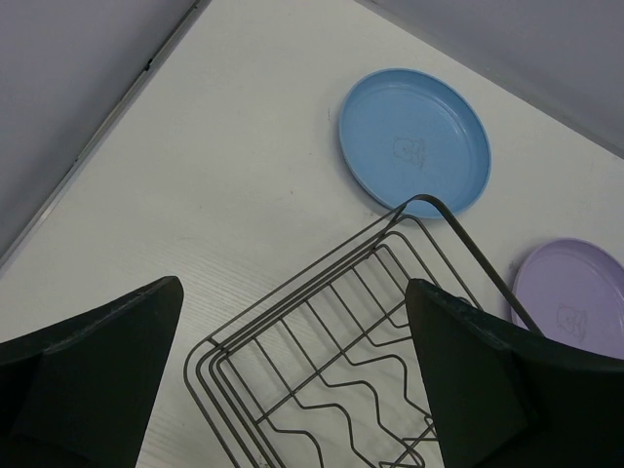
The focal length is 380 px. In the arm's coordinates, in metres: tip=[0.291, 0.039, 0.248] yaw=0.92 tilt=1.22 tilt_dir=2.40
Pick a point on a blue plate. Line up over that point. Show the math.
Blue plate: at (412, 138)
Going straight down, the gripper lands at: (239, 333)
Gap right in the picture ≈ 0.198 m
Gap up in the picture ≈ 0.242 m
Picture right, in the arm's axes = (cos(yaw), sin(yaw)) = (cos(0.92), sin(0.92)) = (0.606, 0.796)
Picture up, in the arm's axes = (-sin(yaw), cos(yaw)) = (-0.796, 0.606)
Move = gap right × picture right + gap up × picture up = 0.198 × (0.606, 0.796) + 0.242 × (-0.796, 0.606) = (-0.073, 0.304) m
Target = tip + move = (0.291, 0.039) + (-0.073, 0.304) = (0.218, 0.343) m
Distance to move = √((-0.073)² + 0.304²) = 0.313 m
Already lined up (within 0.02 m)? 0.313 ≥ 0.02, so no
